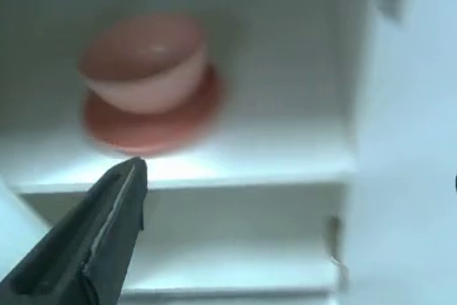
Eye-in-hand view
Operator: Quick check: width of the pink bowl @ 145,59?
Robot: ~14.2 centimetres
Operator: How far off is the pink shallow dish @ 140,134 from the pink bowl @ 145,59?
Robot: ~11.7 centimetres
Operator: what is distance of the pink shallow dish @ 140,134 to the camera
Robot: ~45.7 centimetres
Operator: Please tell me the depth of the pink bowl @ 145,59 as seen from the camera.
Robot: ~51.5 centimetres
